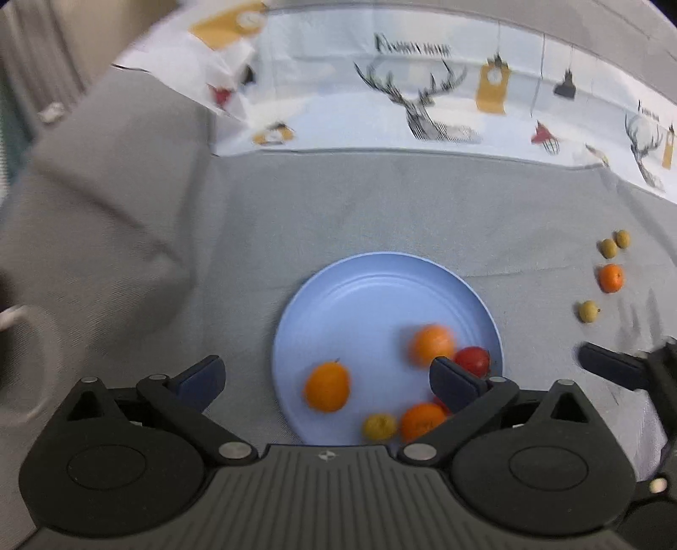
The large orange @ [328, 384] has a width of three centimetres.
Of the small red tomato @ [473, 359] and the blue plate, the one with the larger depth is the blue plate.
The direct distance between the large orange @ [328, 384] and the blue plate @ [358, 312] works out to seven centimetres.
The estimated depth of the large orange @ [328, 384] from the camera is twenty-two centimetres.
